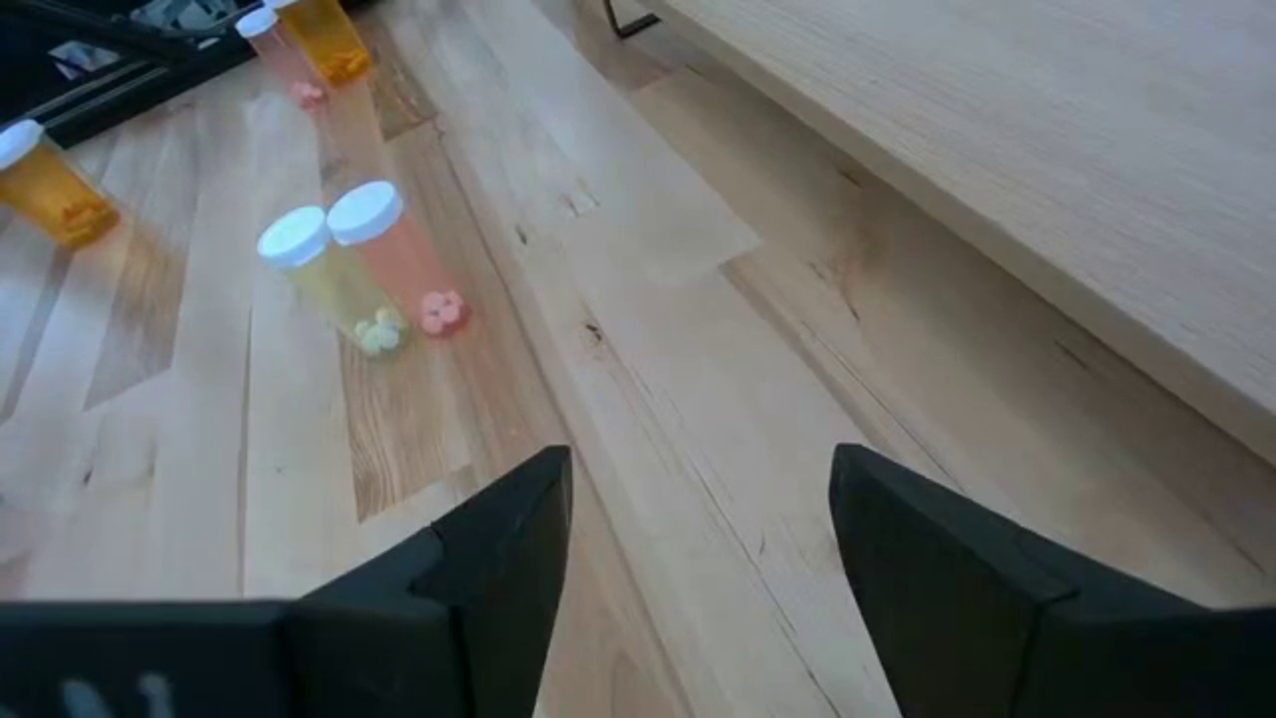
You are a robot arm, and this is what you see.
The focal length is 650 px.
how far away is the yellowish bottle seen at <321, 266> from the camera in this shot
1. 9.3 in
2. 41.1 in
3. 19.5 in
1
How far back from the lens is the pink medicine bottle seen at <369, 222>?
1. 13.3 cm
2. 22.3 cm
2
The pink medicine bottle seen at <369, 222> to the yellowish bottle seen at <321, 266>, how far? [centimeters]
3.1 cm
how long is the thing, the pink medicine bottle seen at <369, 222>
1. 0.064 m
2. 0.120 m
1
